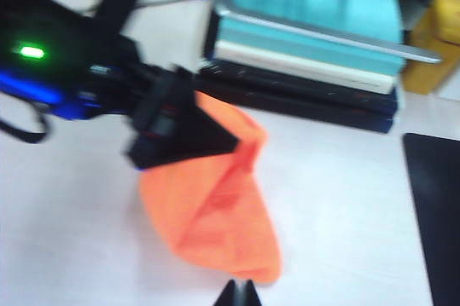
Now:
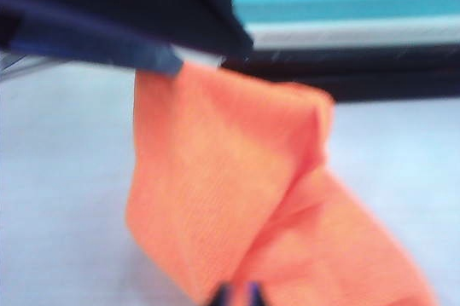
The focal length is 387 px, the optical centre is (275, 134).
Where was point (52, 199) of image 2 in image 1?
[66, 148]
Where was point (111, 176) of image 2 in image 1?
[107, 139]
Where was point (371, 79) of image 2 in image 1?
[306, 104]
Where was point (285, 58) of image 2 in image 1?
[249, 75]
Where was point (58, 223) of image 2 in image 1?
[70, 169]
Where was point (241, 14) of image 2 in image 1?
[224, 33]
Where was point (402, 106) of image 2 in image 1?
[322, 127]
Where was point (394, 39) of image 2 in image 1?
[332, 79]
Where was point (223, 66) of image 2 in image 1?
[202, 69]
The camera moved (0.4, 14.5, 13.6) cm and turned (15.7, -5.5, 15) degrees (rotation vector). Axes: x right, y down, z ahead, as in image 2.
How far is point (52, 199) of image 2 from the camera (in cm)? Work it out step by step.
Same point in image 1: (66, 148)
Lens distortion: small
Without the rotation = (66, 148) rotated by (-15.7, 5.5, -15) degrees = (124, 305)
Disparity in y = 305 − 199 = 106 px
Pixels from centre = 305 − 134 = 171 px
Depth = (focal length × move down − pixels from centre × move ahead) ÷ disparity = (387 × 14.5 − 171 × 13.6) ÷ 106 = (5611.5 − 2325.6) ÷ 106 = 3285.9 ÷ 106 = 31.0 cm
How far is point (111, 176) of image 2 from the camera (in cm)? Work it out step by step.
Same point in image 1: (107, 139)
Lens distortion: small
Without the rotation = (107, 139) rotated by (-15.7, 5.5, -15) degrees = (162, 285)
Disparity in y = 285 − 176 = 109 px
Pixels from centre = 285 − 134 = 151 px
Depth = (focal length × move down − pixels from centre × move ahead) ÷ disparity = (387 × 14.5 − 151 × 13.6) ÷ 109 = (5611.5 − 2053.6) ÷ 109 = 3557.9 ÷ 109 = 32.6 cm
